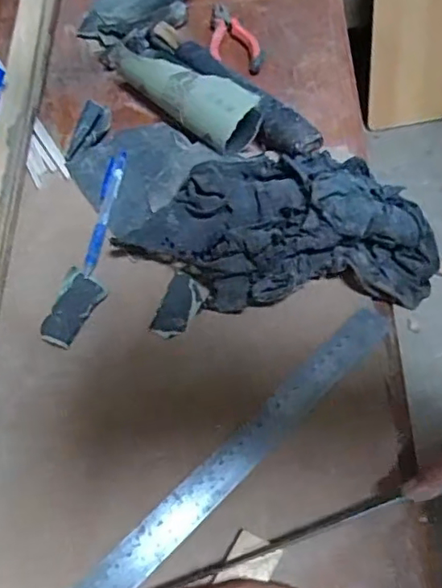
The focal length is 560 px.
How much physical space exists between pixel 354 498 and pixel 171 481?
127mm

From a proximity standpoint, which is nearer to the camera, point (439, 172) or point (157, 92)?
point (157, 92)

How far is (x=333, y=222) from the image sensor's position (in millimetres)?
431

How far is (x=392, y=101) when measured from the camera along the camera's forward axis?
58.45 inches

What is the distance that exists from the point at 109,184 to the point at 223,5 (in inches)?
10.62

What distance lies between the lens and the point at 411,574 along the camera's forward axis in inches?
14.09

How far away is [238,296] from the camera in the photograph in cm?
43.9

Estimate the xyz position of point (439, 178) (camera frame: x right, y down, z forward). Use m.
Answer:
(0.535, -0.283, 1.426)

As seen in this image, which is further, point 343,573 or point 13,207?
point 13,207

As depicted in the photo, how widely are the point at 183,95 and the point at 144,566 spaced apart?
1.327 ft

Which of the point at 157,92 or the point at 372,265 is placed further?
the point at 157,92

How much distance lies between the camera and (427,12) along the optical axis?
1394 mm

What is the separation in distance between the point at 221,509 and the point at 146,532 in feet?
0.175

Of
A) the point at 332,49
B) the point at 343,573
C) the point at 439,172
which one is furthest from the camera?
the point at 439,172

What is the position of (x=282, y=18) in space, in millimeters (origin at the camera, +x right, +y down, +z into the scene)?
(67, -303, 637)

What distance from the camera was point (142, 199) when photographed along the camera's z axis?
0.514 metres

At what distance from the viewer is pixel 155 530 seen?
0.371 metres

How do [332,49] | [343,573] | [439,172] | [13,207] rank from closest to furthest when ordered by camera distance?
[343,573], [13,207], [332,49], [439,172]

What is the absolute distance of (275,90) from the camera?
58.2 cm

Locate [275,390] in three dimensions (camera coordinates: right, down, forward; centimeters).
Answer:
(4.1, 7.4, 42.0)

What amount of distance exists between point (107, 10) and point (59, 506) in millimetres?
547

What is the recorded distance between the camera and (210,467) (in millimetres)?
392

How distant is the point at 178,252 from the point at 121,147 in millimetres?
149
